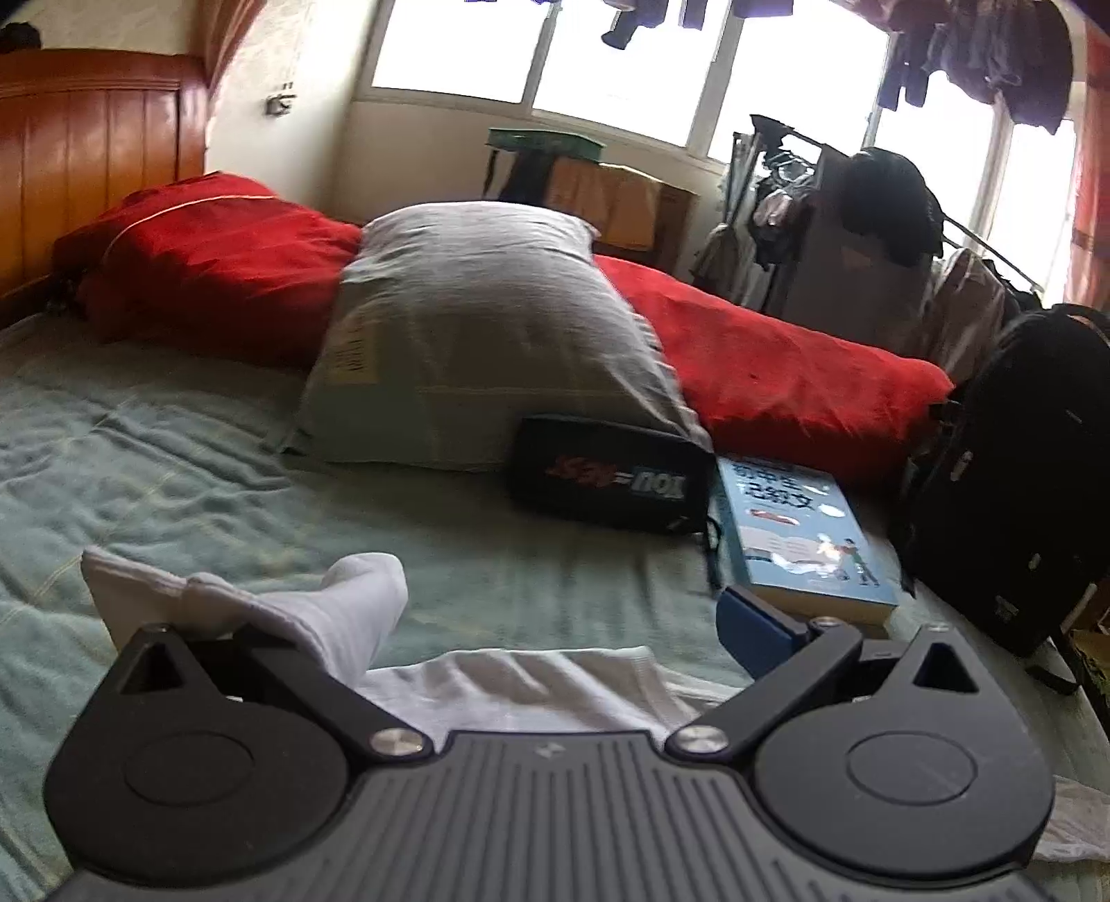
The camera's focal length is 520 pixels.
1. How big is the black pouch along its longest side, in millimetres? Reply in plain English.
About 205 millimeters.
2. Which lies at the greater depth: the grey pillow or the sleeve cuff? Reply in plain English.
It's the grey pillow.
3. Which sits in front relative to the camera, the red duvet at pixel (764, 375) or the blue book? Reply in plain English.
The closer one is the blue book.
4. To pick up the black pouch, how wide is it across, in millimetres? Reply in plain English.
Close to 98 millimeters.
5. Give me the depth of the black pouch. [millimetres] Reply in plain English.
495 millimeters, roughly.
